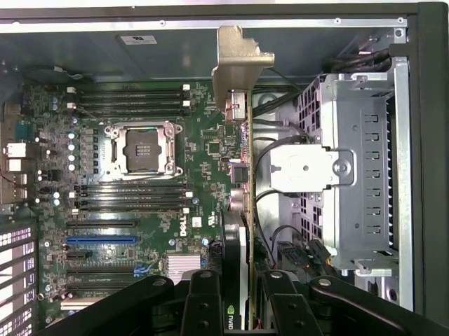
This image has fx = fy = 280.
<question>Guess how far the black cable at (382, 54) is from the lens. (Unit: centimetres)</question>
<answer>23.8</answer>
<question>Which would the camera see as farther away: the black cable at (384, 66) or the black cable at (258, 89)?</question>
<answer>black cable at (258, 89)</answer>
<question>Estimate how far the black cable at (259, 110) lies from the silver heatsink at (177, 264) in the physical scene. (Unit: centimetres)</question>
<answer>23.0</answer>
